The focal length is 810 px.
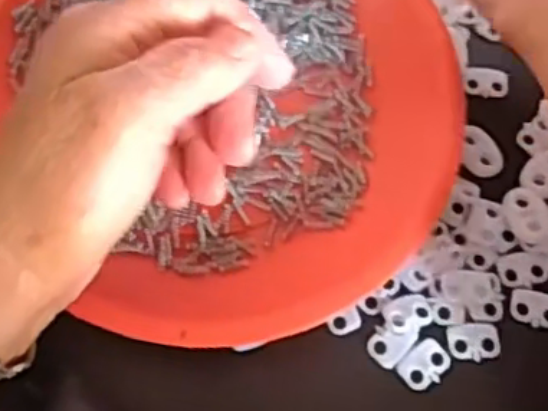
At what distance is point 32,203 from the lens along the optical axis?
0.707 ft

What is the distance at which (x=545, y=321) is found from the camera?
321 millimetres

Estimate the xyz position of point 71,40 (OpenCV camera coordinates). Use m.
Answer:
(-0.060, -0.048, 0.228)

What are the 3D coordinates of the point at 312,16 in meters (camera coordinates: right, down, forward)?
(0.016, -0.082, 0.345)

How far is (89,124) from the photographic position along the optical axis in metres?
0.212

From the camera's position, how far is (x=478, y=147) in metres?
0.339

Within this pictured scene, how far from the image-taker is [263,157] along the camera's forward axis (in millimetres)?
329

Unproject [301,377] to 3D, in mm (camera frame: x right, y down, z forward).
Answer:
(11, 76, 384)

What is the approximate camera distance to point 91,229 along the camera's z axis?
0.730 feet

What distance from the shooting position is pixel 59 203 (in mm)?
215

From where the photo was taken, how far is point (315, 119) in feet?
1.102

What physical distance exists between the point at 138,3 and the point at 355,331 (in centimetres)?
14.9

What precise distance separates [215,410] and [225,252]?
0.090m

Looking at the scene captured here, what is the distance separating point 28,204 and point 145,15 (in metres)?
0.068

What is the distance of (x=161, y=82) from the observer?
21.9 centimetres
